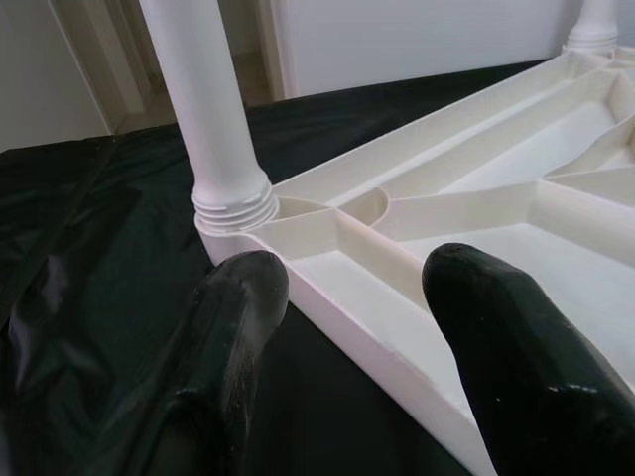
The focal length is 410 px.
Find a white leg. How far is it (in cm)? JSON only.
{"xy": [234, 200], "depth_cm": 22.0}
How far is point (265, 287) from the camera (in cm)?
8.5
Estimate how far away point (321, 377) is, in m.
0.179
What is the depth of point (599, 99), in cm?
38.4
